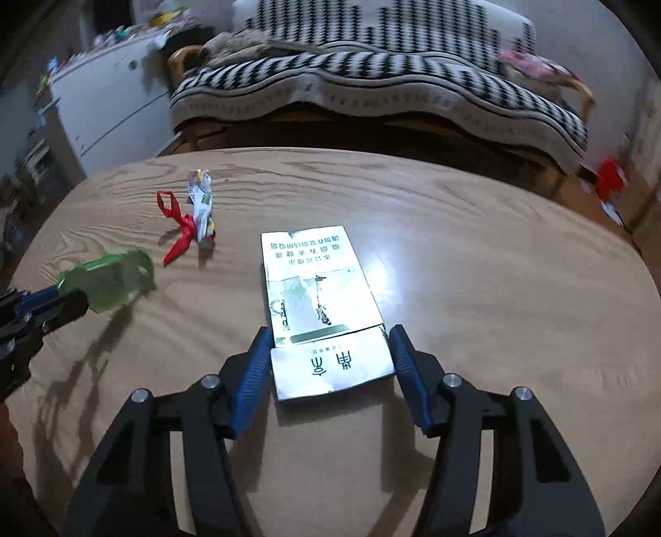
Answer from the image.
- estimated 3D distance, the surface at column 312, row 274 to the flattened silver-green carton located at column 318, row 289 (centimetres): 1.1
